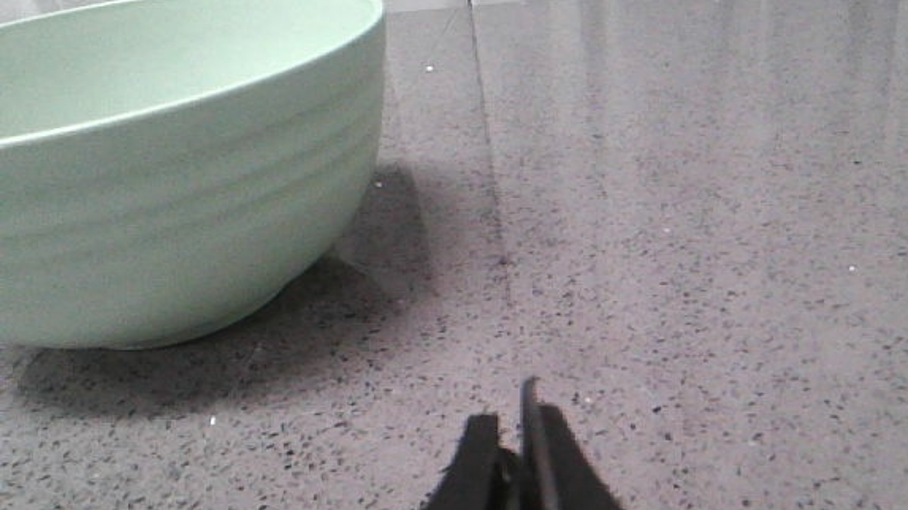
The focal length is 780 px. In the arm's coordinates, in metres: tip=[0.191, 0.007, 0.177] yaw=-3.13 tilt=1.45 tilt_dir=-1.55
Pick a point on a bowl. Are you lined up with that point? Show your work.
Bowl: at (192, 132)
Spot straight below the gripper: below the picture
Offset right in the picture ≈ -0.081 m
Offset up in the picture ≈ 0.109 m
Picture right, in the arm's axes = (cos(yaw), sin(yaw)) = (cos(-3.13), sin(-3.13)) = (-1.000, -0.012)
Picture up, in the arm's axes = (-sin(yaw), cos(yaw)) = (0.012, -1.000)
Move = offset right × picture right + offset up × picture up = -0.081 × (-1.000, -0.012) + 0.109 × (0.012, -1.000) = (0.082, -0.108) m
New position = tip + move = (0.191, 0.007) + (0.082, -0.108) = (0.273, -0.101) m
Length of the move = √(0.082² + (-0.108)²) = 0.136 m
Lined up (within 0.02 m)? 0.136 ≥ 0.02, so no
